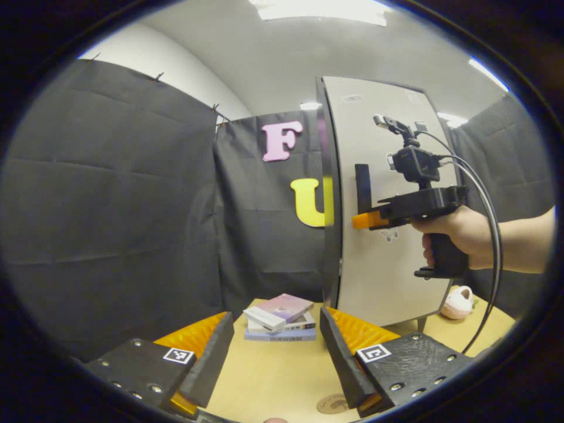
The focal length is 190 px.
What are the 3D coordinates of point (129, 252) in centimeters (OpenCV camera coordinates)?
(-64.8, 19.6, 59.1)

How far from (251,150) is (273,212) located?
0.538 m

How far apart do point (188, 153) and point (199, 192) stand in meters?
0.290

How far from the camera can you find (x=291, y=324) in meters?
0.584

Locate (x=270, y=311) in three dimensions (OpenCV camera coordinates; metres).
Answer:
(-0.040, 0.447, 0.648)

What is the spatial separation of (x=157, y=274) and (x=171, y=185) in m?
0.521

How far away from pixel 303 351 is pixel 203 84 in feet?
8.882

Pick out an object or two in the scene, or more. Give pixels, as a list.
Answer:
- coaster [332,403]
- table [272,375]

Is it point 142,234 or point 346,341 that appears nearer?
point 346,341

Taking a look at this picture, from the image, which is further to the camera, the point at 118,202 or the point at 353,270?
the point at 118,202

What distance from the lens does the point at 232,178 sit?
1.180 meters

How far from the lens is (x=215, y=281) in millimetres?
1034

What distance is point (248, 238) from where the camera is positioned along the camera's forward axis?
1116 mm

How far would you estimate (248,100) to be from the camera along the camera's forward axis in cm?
261.7

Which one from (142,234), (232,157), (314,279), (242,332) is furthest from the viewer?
(232,157)

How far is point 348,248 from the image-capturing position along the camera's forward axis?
1.388 ft

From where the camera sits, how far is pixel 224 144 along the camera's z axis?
1.250m

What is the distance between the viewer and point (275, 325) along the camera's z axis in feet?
1.784
